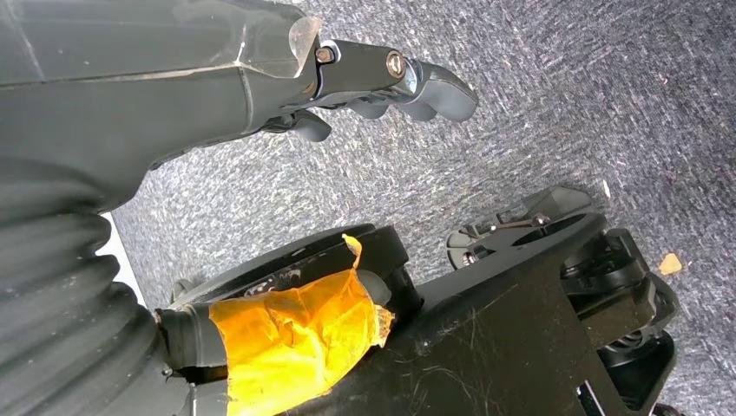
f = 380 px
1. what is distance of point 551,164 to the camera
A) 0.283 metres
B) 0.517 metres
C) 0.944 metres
B) 0.517 metres
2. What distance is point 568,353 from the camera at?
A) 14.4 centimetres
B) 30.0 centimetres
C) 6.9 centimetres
A) 14.4 centimetres
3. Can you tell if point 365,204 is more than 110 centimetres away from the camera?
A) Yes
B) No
B) No
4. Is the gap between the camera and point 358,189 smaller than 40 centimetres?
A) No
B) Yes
A) No
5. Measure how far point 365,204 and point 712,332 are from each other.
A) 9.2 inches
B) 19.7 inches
B) 19.7 inches
